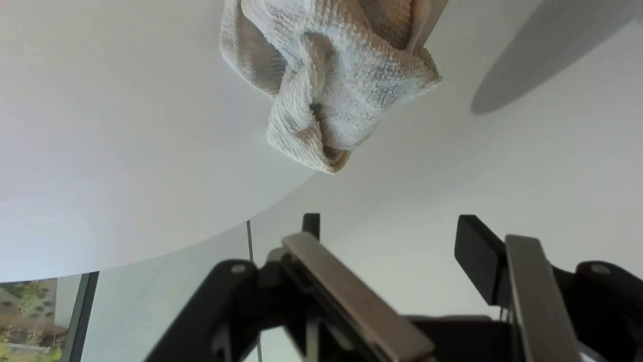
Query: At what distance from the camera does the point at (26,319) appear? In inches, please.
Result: Looking through the camera, the point at (26,319) is about 56.3 inches away.
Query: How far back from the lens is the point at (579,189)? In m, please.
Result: The distance from the camera to the point at (579,189) is 0.417 meters.
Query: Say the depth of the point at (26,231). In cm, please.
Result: In camera coordinates, the point at (26,231) has a depth of 45.7 centimeters.
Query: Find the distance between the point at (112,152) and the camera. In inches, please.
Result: In this image, the depth of the point at (112,152) is roughly 15.1 inches.
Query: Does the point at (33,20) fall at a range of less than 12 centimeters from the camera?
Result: no
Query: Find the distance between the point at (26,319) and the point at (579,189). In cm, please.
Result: The segment joining the point at (26,319) and the point at (579,189) has a length of 183.5 centimeters.
